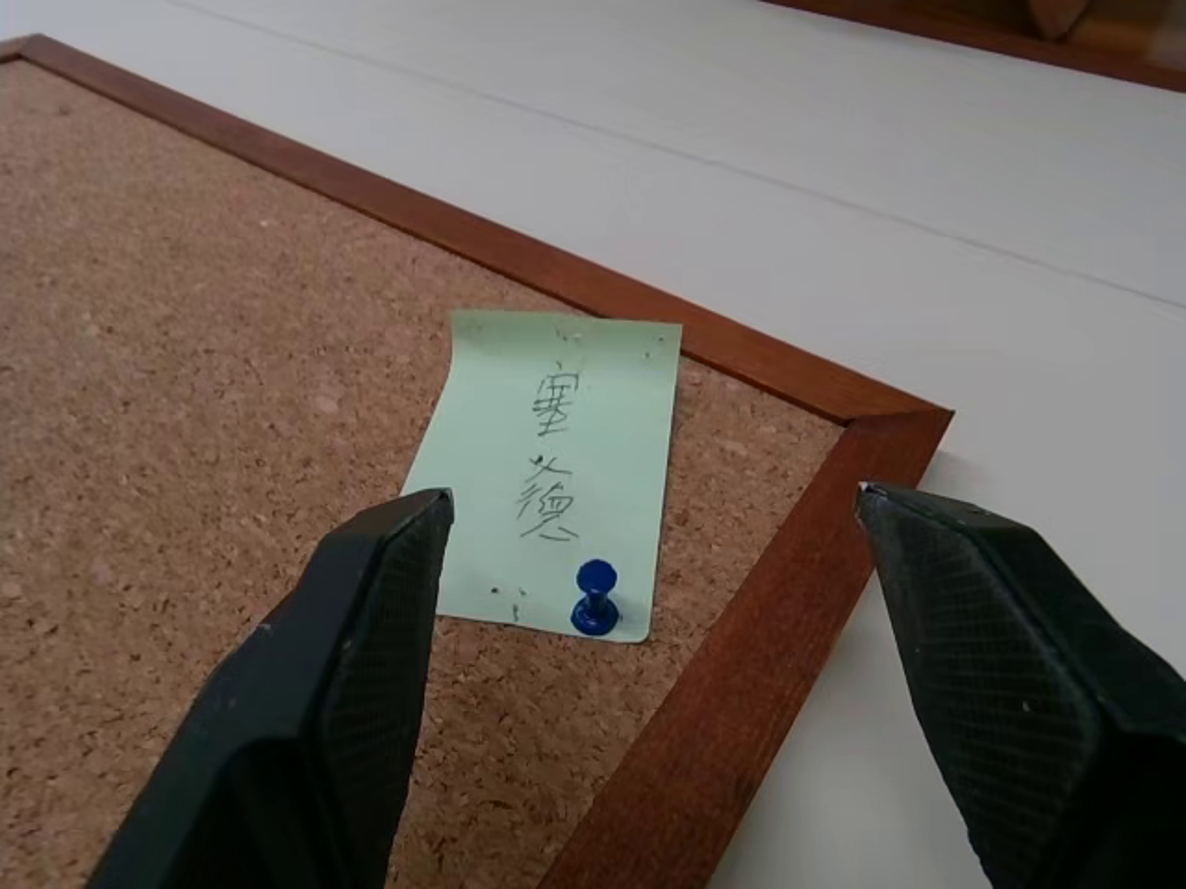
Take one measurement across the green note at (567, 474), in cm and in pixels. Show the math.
Real size: about 5.1 cm
Edge pixels: (415, 458), (664, 485)
Size in the image = sqrt((664 - 415)^2 + (485 - 458)^2) = 250 px
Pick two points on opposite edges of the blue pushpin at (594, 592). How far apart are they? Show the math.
Real size: about 1.3 cm
Edge pixels: (594, 560), (594, 634)
Size in the image = 634 - 560 = 74 px
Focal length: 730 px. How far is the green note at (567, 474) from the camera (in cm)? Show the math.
Distance from the camera = focal length * real size / size in the image = 730 * 5.1 / 250 = 14.9 cm
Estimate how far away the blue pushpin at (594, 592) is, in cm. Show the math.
Distance from the camera = focal length * real size / size in the image = 730 * 1.3 / 74 = 12.8 cm
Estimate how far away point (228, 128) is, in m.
0.255
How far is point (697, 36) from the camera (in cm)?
37.3
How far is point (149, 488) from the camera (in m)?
0.142
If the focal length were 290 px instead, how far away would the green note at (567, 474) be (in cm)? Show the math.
Distance from the camera = focal length * real size / size in the image = 290 * 5.1 / 250 = 5.9 cm
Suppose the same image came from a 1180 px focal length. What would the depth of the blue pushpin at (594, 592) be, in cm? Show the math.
Distance from the camera = focal length * real size / size in the image = 1180 * 1.3 / 74 = 20.7 cm
